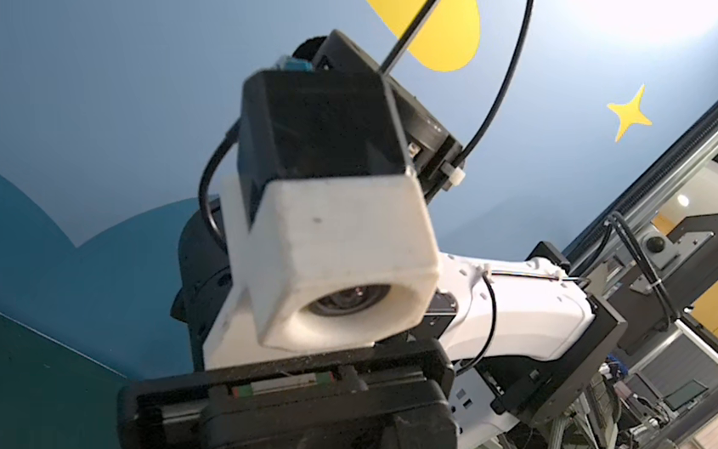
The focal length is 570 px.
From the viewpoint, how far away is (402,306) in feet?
0.369

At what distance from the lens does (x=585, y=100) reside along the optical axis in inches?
26.88

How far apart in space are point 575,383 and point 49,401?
0.505 m

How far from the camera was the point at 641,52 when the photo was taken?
67.1cm

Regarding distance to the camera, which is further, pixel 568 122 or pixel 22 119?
pixel 568 122

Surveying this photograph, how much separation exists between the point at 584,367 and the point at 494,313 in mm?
139

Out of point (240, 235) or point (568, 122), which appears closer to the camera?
point (240, 235)

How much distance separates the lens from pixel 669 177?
71.6 cm

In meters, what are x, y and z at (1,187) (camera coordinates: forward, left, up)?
(0.612, 0.372, 0.032)

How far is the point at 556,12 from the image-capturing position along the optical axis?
635 millimetres

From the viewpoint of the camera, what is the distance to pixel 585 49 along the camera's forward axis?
0.658 m

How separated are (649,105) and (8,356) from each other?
761mm

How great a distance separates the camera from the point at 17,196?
0.618m

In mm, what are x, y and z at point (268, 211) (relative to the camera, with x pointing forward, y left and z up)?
(108, 17, 1)

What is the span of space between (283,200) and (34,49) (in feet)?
1.879

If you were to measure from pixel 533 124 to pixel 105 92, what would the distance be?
0.470 m

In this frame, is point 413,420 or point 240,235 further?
point 413,420

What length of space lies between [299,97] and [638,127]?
0.697 metres

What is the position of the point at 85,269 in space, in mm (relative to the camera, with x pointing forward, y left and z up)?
(664, 315, -53)

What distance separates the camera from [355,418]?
169mm

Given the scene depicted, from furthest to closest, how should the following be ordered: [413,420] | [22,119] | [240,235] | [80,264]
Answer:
1. [80,264]
2. [22,119]
3. [413,420]
4. [240,235]

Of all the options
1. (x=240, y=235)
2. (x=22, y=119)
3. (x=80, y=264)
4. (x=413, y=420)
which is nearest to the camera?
(x=240, y=235)

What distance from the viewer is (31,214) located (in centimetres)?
62.8
